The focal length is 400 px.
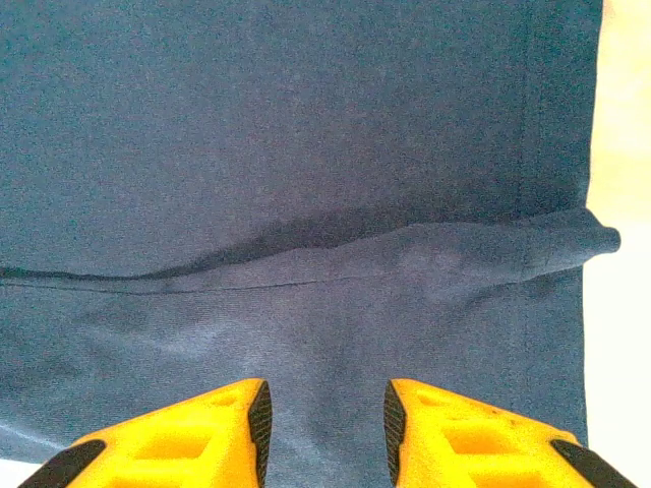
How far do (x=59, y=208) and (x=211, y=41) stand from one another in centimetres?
10.3

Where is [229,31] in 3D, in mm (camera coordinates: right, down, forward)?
(-41, -92, 168)

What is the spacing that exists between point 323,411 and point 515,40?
0.170 meters

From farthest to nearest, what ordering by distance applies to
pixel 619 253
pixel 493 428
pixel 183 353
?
pixel 183 353
pixel 619 253
pixel 493 428

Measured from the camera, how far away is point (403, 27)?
0.159 meters

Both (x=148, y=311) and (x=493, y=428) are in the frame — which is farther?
(x=148, y=311)

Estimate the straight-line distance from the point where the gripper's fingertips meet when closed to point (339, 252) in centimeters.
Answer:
8.2

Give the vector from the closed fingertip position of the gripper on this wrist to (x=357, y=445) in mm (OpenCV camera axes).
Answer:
(13, 50, 78)

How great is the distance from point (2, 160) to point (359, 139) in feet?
0.547

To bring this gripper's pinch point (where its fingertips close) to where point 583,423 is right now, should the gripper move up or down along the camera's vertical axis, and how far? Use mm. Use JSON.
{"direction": "down", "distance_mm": 35}

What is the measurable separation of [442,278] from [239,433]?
0.369 feet

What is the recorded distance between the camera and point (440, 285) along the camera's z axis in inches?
6.43

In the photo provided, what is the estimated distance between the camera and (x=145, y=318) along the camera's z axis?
0.592 ft

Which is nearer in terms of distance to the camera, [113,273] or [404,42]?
[404,42]

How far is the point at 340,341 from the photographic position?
17.0 centimetres

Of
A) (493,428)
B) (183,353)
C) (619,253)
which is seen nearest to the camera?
(493,428)

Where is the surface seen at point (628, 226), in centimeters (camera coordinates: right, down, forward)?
(11.7, -0.9, 15.3)

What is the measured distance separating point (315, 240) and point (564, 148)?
104 millimetres

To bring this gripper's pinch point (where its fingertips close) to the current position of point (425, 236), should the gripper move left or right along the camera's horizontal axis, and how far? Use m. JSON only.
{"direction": "right", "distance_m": 0.040}

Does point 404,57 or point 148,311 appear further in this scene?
point 148,311

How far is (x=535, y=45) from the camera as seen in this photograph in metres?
0.153

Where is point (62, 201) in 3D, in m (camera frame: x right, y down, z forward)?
(-0.121, -0.021, 0.183)

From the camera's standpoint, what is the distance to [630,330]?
15.5 cm

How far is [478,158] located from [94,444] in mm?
152

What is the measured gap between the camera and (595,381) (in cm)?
15.8

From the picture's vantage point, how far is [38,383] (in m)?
0.190

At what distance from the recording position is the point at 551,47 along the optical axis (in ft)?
0.499
